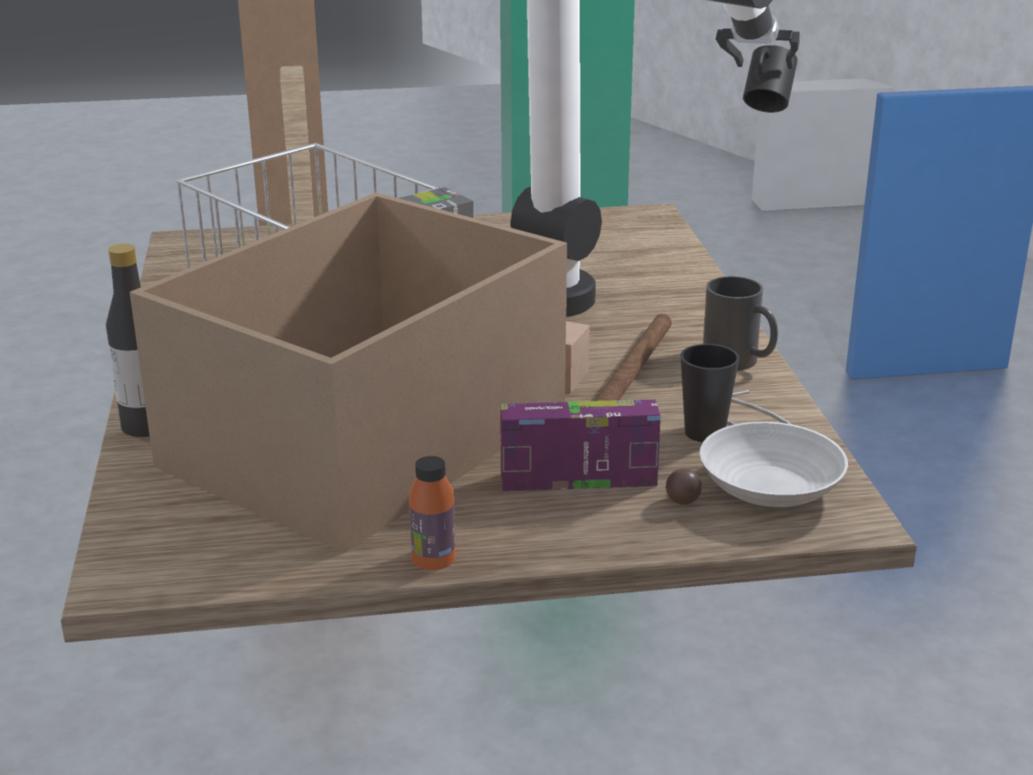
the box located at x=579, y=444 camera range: 1.57 m
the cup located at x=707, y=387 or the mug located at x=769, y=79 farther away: the mug
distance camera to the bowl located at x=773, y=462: 1.64 m
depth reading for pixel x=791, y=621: 2.73 m
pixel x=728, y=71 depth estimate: 5.20 m
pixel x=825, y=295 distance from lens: 4.12 m
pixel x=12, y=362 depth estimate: 3.75 m
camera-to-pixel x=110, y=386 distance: 3.63 m
